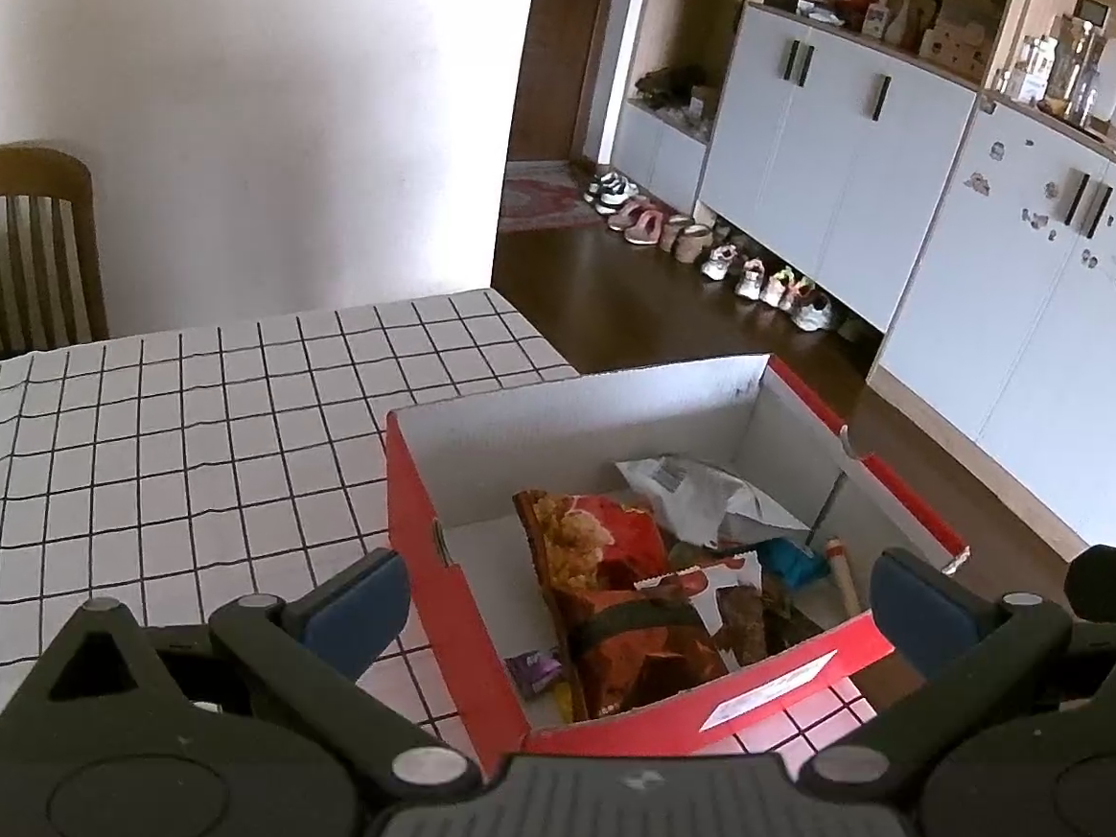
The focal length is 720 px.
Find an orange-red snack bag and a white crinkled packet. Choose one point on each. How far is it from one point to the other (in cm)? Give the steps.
Orange-red snack bag: pixel (640, 608), depth ≈ 31.7 cm
White crinkled packet: pixel (698, 498), depth ≈ 47.5 cm
Difference in the image plane ≈ 4.6 cm
Depth difference = 47.5 - 31.7 = 15.8 cm
Straight-line distance = √(difference in the image plane² + depth difference²) = √(4.6² + 15.8²) = 16.5 cm
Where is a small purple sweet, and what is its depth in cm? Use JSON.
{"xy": [535, 670], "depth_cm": 38.3}
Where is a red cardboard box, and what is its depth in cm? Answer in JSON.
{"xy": [458, 608], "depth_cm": 31.3}
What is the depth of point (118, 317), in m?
1.05
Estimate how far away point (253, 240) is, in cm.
114.4
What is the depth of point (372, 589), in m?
0.12
